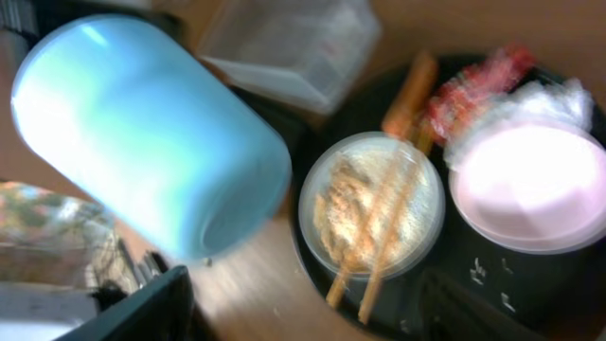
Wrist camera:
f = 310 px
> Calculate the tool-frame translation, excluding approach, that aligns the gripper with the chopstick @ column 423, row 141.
right by 0.156 metres; down by 0.060 metres
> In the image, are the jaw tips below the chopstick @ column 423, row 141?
yes
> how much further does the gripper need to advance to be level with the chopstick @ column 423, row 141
0.302 metres
